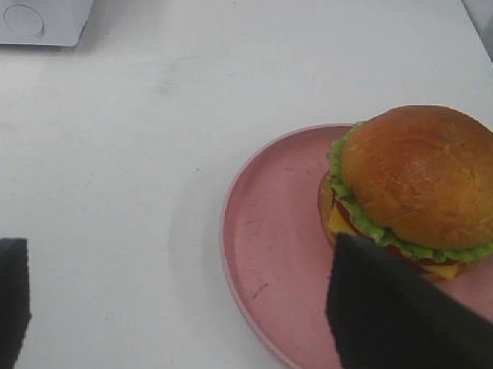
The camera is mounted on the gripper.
The approach-axis offset between the TCP and the round pink plate located at <277, 254> is 22.9 centimetres.
In the photo, the round pink plate located at <277, 254> is found to the right of the gripper.
Compared with the fingertips, the tall round burger located at <423, 188> sits off to the side by 14.8 centimetres to the right.
